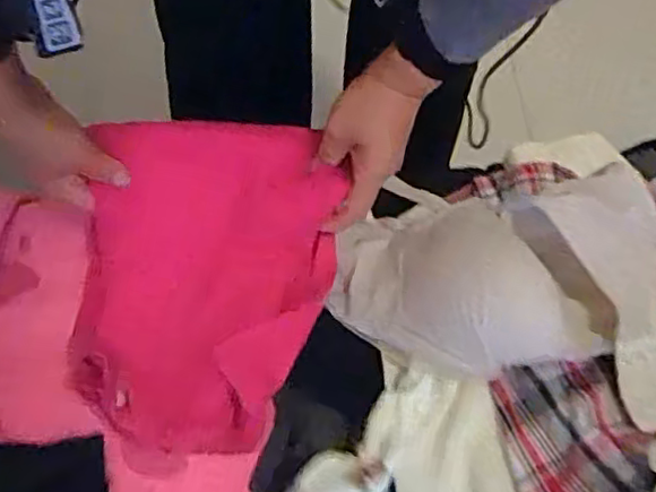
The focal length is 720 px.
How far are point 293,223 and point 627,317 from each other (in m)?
0.260

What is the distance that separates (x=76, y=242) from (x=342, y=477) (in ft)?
1.092

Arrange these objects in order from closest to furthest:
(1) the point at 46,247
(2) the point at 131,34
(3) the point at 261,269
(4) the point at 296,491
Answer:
(4) the point at 296,491, (3) the point at 261,269, (1) the point at 46,247, (2) the point at 131,34

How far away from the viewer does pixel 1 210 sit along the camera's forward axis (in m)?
0.654

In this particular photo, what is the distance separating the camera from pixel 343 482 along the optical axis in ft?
1.602

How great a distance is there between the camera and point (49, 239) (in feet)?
2.137

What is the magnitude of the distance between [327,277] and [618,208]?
9.08 inches

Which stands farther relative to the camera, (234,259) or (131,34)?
(131,34)

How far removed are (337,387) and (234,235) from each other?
0.553 ft

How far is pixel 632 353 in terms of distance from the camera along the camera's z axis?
1.776 feet

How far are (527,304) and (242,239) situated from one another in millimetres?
222

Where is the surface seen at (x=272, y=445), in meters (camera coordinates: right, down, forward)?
(-0.044, 0.157, 0.570)

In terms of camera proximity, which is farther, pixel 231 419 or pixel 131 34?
pixel 131 34

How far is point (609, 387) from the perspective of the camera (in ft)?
1.775

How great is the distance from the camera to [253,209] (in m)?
0.571

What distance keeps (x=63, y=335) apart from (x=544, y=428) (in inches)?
15.62

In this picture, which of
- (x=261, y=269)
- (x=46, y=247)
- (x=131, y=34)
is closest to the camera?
(x=261, y=269)

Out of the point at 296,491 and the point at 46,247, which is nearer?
the point at 296,491

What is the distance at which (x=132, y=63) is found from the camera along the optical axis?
809mm

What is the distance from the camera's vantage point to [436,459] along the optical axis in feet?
1.743

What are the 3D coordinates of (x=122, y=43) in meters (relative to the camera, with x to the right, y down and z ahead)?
(-0.228, -0.225, 0.798)

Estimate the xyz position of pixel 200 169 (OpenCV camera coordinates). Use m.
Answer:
(-0.101, -0.061, 0.570)

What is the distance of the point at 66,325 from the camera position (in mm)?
619
